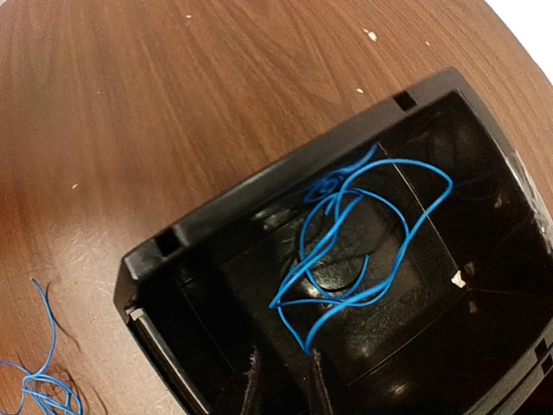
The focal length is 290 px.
Of the black three-section bin at pixel [259, 194] and the spot at [115, 335], the lower depth value goes to the black three-section bin at pixel [259, 194].
Relative to the camera, the spot at [392, 16] sits at a depth of 19.4 cm.
The spot at [252, 220] sits 9.7 cm from the camera.
